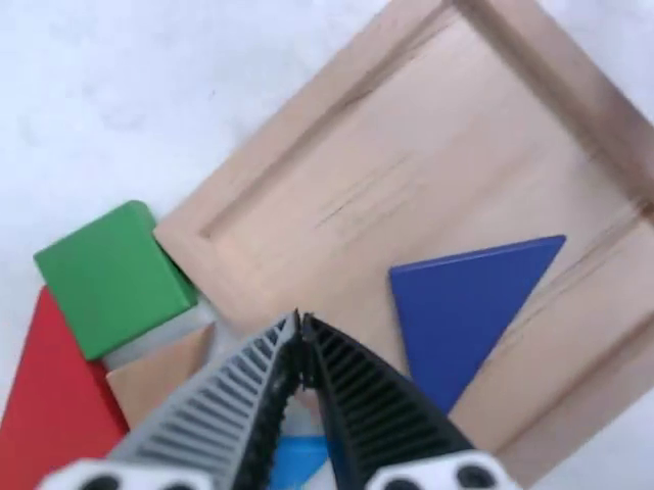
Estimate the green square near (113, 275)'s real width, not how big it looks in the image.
3.5 centimetres
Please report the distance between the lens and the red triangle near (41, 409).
13.4 centimetres
